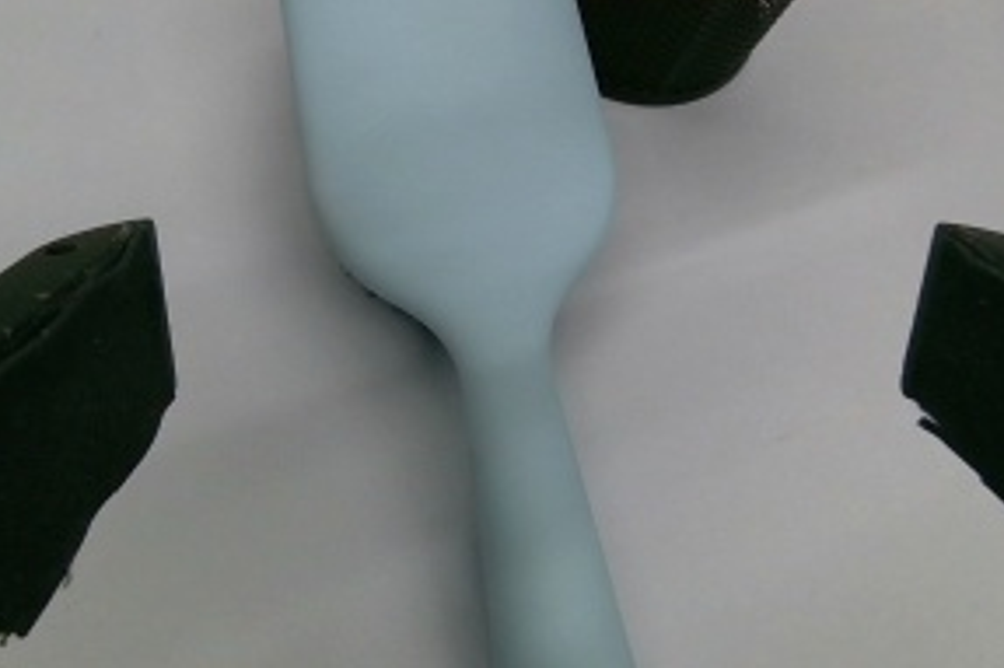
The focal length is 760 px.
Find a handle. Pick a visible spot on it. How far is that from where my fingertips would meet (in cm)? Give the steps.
Where the fingertips would meet: pixel (557, 262), depth ≈ 11.2 cm
Handle: pixel (547, 585), depth ≈ 14.8 cm
Ahead = object depth − fingertip depth = 14.8 − 11.2 = 3.6 cm
Right of the fingertips ≈ 0.1 cm
Down from the fingertips ≈ 6.4 cm
Total distance = √(ahead² + right² + down²) = √(3.6² + 0.1² + 6.4²) = 7.3 cm
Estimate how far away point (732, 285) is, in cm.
21.0
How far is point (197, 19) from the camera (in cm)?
21.1
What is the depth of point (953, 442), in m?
0.085
